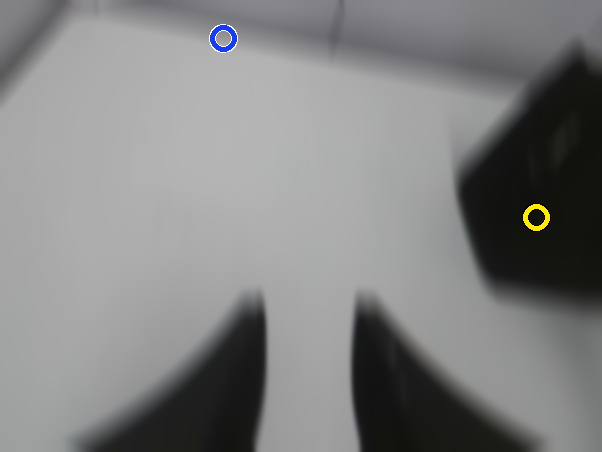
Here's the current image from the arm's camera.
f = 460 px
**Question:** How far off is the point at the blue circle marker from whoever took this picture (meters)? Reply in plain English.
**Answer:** The camera is 0.603 metres from the point at the blue circle marker.

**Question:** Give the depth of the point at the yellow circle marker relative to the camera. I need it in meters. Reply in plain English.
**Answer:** 0.351 metres, roughly.

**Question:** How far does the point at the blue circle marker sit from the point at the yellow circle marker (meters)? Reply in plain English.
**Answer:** That's roughly 0.442 metres.

